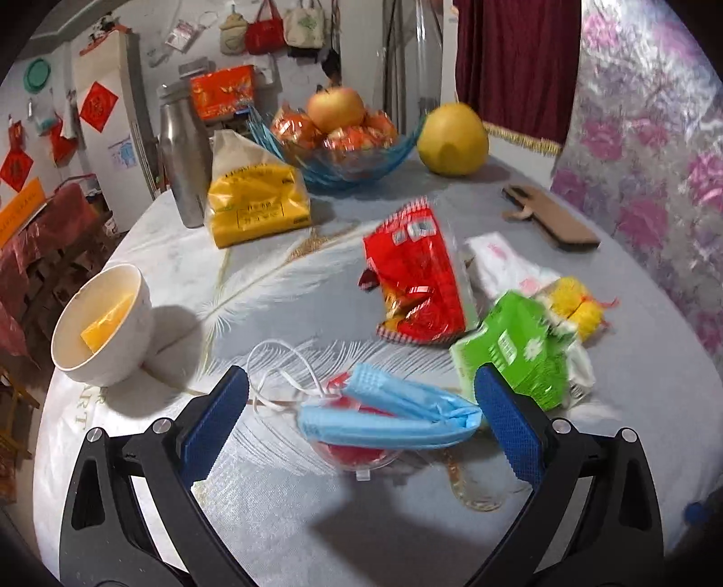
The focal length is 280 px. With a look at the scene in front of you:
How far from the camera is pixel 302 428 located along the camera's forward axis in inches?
3.92

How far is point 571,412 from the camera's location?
14.3cm

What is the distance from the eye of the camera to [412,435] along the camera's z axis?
0.095m

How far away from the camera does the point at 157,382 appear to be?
16.8 centimetres

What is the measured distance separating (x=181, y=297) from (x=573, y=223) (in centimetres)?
48.6

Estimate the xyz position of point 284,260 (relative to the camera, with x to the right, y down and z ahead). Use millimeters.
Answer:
(-80, -28, 272)

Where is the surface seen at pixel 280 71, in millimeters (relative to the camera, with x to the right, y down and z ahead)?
(-629, -1663, 1574)

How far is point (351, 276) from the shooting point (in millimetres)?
252

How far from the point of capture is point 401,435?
0.312 ft

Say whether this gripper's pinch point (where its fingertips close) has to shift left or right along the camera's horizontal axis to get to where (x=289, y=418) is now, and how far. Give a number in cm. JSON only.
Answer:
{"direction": "left", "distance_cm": 4.6}

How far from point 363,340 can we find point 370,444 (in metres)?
0.107

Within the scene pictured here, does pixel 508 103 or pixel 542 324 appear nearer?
pixel 542 324

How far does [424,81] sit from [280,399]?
60.35 inches

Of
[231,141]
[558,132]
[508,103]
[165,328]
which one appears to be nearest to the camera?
[165,328]

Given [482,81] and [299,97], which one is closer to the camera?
[482,81]

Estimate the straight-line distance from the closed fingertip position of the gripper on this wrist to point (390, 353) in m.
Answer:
0.066

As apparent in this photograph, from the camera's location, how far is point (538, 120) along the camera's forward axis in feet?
1.671

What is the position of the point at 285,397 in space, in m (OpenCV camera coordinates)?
(-0.051, 0.071, 0.168)

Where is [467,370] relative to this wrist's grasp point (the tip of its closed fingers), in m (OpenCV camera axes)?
(0.068, 0.019, 0.035)

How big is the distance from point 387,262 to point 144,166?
7.639 feet

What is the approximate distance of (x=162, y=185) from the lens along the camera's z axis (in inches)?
61.65

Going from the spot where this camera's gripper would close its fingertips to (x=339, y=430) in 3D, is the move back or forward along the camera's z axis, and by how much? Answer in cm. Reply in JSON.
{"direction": "back", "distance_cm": 3.4}

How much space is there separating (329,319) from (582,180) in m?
0.632

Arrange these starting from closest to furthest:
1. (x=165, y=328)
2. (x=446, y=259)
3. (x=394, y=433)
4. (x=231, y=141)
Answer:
(x=394, y=433) < (x=446, y=259) < (x=165, y=328) < (x=231, y=141)

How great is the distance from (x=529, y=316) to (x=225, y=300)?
24.1 cm

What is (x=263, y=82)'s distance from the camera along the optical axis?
1.548 metres
